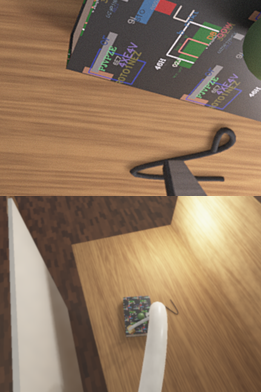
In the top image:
For this image, determine the depth of the surface at (228, 30). (Unit: mm) Digits only.
178
How far is the surface at (251, 163) from me, looking through this camera, in mm? Digits only.
363
camera to the surface at (162, 110) distance pls
(Unit: mm) Digits only.
286
Say the depth of the surface at (102, 72). (Unit: mm) Digits only.
197
What distance is there between the surface at (251, 163) and the surface at (102, 72), in mm? Digits only.
240
